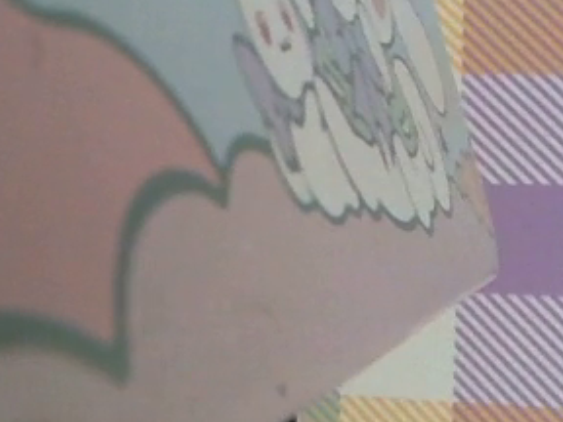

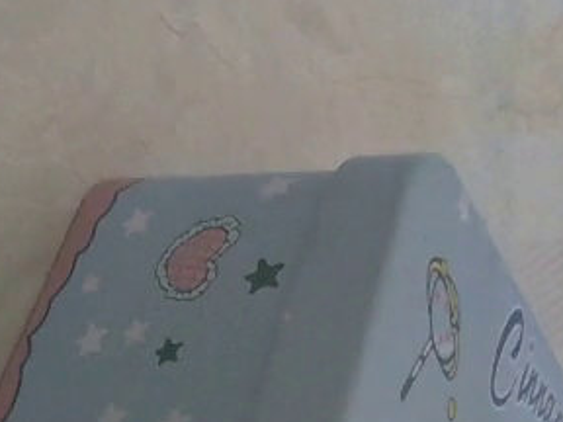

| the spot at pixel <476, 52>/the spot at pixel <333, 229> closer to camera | spot at pixel <333, 229> |
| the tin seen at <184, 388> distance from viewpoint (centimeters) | 12.2 |
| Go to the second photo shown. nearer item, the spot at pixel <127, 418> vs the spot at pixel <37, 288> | spot at pixel <127, 418> |
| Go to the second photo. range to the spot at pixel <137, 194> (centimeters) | 15.7 |
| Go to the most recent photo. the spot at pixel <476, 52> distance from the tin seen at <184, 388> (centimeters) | 29.7 |
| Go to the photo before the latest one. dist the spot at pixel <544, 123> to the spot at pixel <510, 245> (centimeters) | 10.0 |
